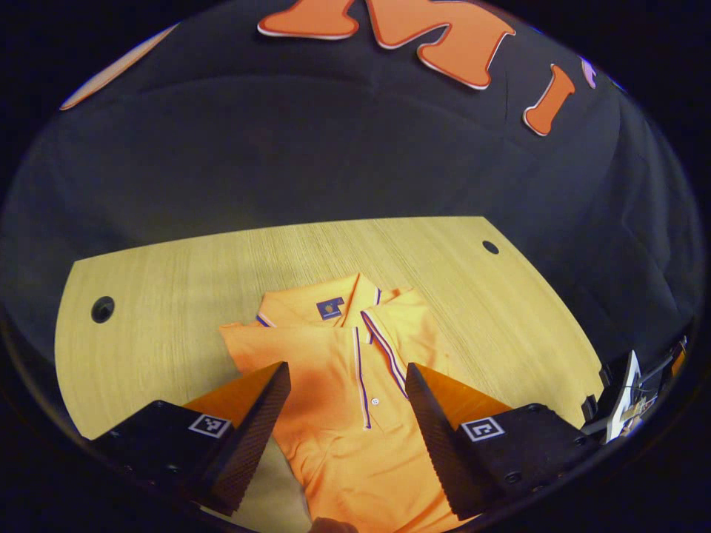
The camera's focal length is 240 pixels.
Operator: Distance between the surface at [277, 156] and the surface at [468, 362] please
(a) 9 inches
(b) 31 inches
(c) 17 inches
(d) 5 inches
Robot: c
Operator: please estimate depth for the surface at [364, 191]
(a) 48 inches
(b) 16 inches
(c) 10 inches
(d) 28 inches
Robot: b
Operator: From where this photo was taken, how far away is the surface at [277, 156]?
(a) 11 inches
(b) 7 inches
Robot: a
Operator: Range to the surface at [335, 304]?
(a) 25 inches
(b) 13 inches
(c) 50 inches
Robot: b
